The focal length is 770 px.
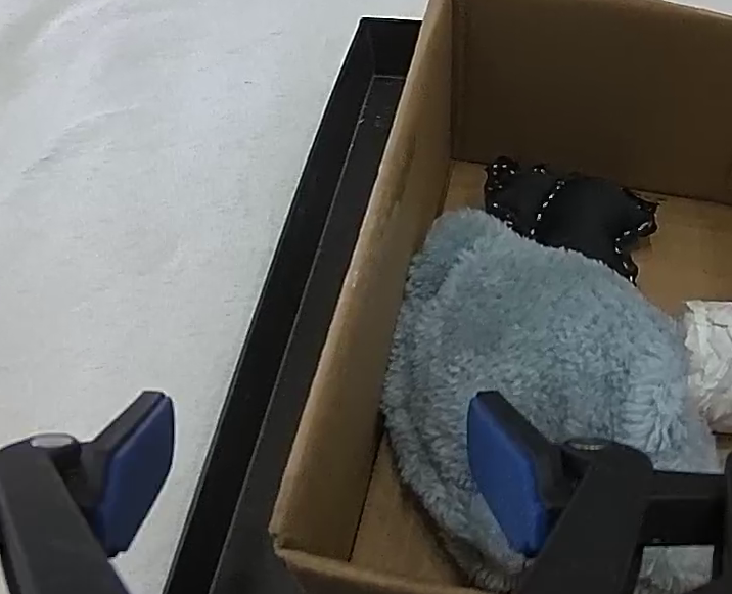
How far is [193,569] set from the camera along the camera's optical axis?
235 millimetres

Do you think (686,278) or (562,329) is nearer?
(562,329)

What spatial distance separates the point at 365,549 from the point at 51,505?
0.177 meters

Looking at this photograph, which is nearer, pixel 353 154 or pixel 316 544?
pixel 316 544

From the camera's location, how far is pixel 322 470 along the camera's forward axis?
17.7 cm

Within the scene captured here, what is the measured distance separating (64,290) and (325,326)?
0.407 feet

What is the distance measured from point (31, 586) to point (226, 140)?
1.065 ft

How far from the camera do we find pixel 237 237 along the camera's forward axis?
33.6 centimetres

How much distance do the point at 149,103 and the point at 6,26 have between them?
0.156 metres

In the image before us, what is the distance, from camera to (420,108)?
231mm

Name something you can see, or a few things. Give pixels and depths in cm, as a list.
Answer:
- fluffy blue-grey cloth [525,344]: 20.4 cm

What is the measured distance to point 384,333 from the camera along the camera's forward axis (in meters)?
0.229

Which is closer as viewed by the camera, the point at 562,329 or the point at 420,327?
the point at 562,329

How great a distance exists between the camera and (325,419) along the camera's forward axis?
173 mm

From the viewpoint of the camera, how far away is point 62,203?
355 mm

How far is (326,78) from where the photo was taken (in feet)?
1.279

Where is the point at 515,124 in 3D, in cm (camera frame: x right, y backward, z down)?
(6.2, -30.1, -7.0)

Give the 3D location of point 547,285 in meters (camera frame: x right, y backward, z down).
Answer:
(0.053, -0.218, -0.003)
